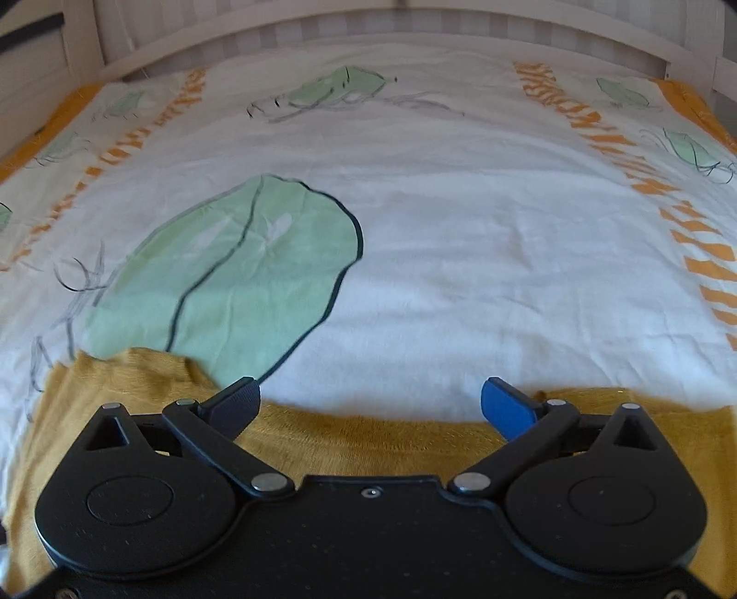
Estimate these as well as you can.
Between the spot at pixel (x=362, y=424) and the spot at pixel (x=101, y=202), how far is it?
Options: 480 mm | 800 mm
480 mm
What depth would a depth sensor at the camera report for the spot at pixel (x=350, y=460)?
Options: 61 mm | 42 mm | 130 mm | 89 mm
130 mm
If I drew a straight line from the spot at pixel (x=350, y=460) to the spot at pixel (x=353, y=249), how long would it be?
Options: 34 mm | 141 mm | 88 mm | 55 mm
141 mm
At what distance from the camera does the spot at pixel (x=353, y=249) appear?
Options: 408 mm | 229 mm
229 mm
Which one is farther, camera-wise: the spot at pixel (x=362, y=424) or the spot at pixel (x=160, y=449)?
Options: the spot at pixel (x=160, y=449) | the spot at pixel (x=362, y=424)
the spot at pixel (x=362, y=424)
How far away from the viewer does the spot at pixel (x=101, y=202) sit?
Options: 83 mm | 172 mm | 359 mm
359 mm
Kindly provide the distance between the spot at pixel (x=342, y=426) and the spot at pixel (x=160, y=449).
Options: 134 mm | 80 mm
80 mm
